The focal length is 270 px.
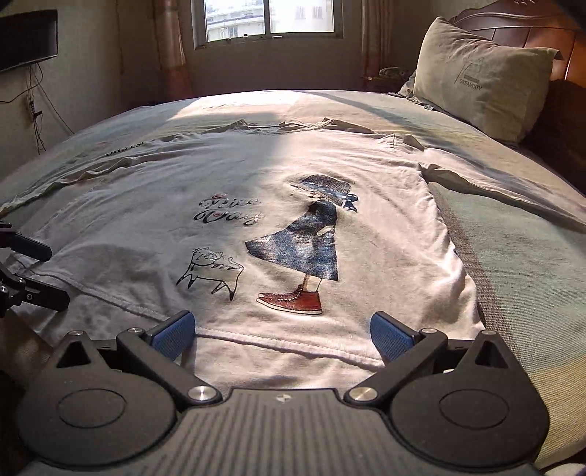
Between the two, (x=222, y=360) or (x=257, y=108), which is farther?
(x=257, y=108)

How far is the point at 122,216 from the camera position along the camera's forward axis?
262mm

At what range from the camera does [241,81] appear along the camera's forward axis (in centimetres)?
217.9

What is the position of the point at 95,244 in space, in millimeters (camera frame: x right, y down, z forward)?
(-180, -7, 216)

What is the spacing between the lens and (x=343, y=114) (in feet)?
1.96

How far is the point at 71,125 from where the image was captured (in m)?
1.49

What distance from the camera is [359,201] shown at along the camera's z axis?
0.835 feet

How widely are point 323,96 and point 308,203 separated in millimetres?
971

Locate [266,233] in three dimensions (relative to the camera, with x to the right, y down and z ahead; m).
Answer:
(-0.014, -0.015, 0.219)

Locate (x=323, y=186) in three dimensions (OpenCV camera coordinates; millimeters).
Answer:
(43, -69, 282)

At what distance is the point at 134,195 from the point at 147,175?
73mm

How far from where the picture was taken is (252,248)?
204mm

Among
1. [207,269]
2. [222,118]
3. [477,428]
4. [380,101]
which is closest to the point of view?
[477,428]

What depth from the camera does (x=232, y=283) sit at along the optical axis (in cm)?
17.6

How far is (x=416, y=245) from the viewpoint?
0.20 meters

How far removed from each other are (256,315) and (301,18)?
281.5cm

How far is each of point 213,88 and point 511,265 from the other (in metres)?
2.74

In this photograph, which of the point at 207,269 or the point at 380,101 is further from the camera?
the point at 380,101

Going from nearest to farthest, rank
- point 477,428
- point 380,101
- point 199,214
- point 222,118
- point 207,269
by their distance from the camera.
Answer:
point 477,428
point 207,269
point 199,214
point 222,118
point 380,101

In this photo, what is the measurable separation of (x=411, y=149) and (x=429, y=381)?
1.385ft

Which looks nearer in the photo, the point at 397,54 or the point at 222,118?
the point at 222,118

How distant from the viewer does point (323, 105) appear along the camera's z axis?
2.290 feet

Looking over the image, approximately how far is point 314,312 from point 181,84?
8.928 feet
